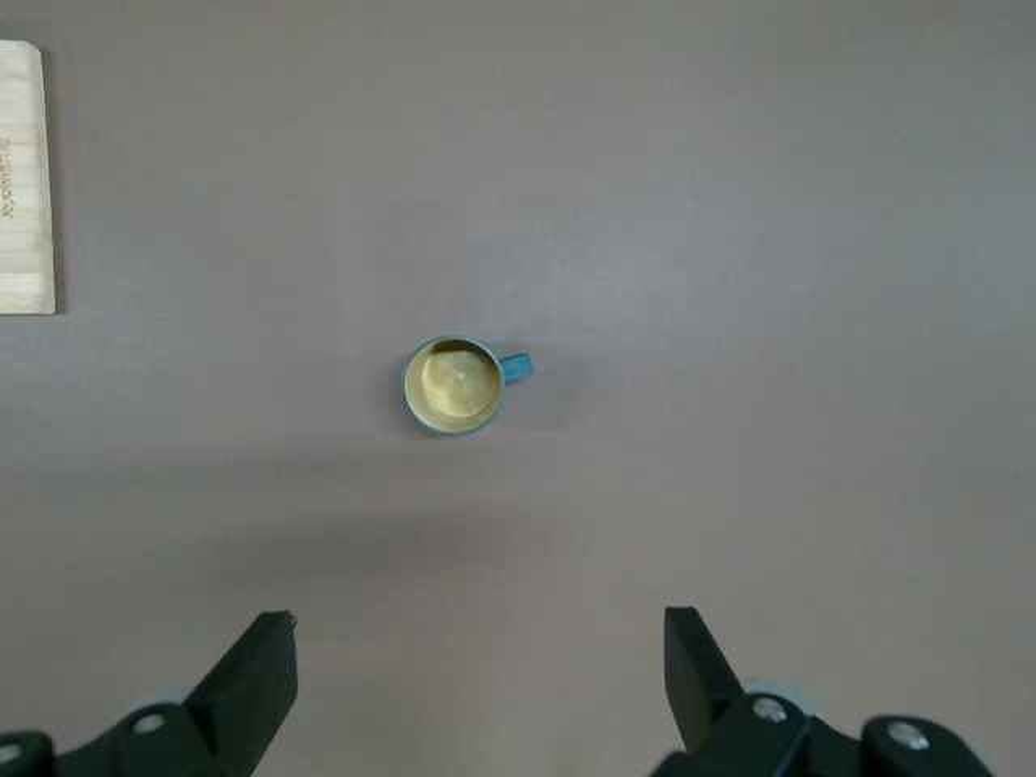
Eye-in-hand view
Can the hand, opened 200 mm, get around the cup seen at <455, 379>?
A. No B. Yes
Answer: B. Yes
